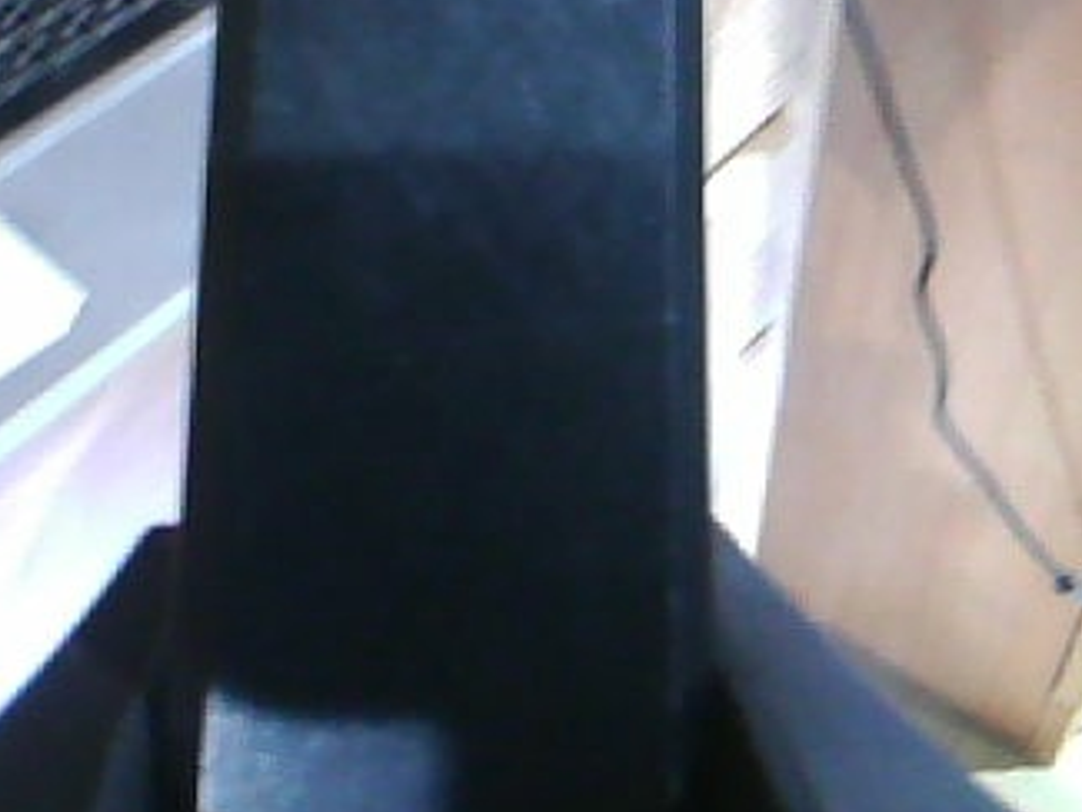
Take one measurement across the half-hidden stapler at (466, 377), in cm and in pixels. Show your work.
Real span ≈ 3.0 cm
Edges: (194, 377), (704, 377)
Span in the image = 704 - 194 = 510 px
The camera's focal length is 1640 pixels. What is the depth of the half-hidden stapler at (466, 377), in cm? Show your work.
Distance = focal length · real span / span in the image = 1640 · 3.0 / 510 = 9.6 cm
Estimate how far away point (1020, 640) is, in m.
1.142
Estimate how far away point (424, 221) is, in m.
0.098
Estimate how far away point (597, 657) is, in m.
0.088
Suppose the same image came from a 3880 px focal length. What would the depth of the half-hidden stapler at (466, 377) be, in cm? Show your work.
Distance = focal length · real span / span in the image = 3880 · 3.0 / 510 = 22.8 cm
